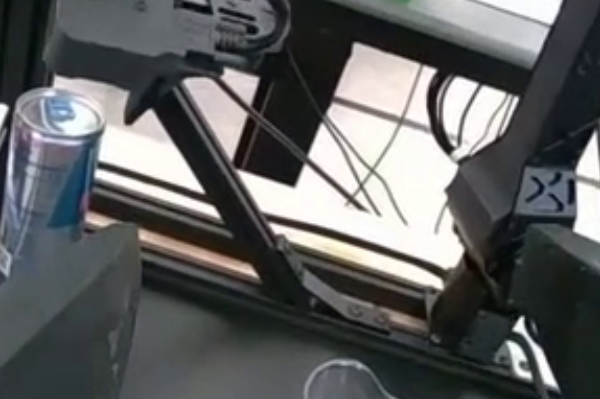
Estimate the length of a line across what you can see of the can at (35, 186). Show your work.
Actual size ~ 4.9 cm
Edges: (6, 181), (89, 195)
Apparent size = sqrt((89 - 6)**2 + (195 - 181)**2) = 84 px
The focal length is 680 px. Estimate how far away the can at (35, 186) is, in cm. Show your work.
Distance from the camera = focal length * actual size / apparent size = 680 * 4.9 / 84 = 39.7 cm
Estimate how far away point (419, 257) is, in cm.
58.1
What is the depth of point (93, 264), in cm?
8.9
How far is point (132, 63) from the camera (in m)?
0.288
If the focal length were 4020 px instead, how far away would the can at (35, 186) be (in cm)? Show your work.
Distance from the camera = focal length * actual size / apparent size = 4020 * 4.9 / 84 = 234.5 cm
